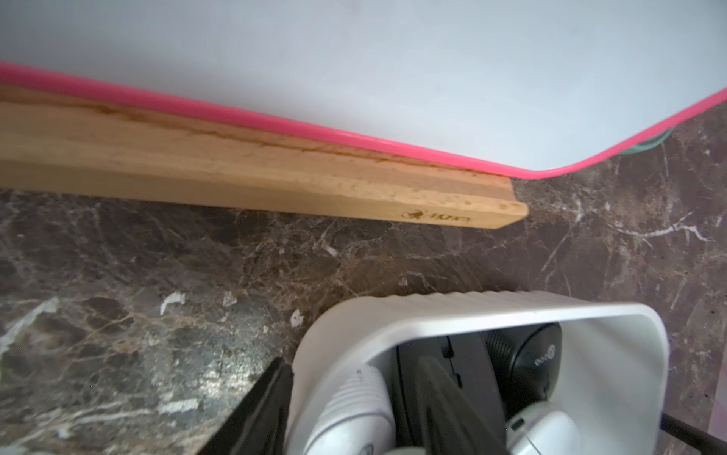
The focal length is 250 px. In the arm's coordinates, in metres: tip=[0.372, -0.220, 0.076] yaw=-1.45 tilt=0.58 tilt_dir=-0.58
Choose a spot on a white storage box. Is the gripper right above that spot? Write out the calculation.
White storage box: pixel (614, 362)
Going straight down, the gripper lands at: (319, 318)
Offset right in the picture: about 0.197 m
Offset up in the picture: about -0.043 m
Picture right, in the arm's axes = (cos(yaw), sin(yaw)) = (cos(-1.45), sin(-1.45)) = (0.121, -0.993)
Picture up, in the arm's axes = (-sin(yaw), cos(yaw)) = (0.993, 0.121)
Move = offset right * picture right + offset up * picture up = 0.197 * (0.121, -0.993) + (-0.043) * (0.993, 0.121) = (-0.019, -0.201) m
Target = tip + move = (0.372, -0.220) + (-0.019, -0.201) = (0.353, -0.421) m
Distance to move = sqrt((-0.019)^2 + (-0.201)^2) = 0.202 m
Lined up (within 0.02 m)? 0.202 >= 0.02, so no
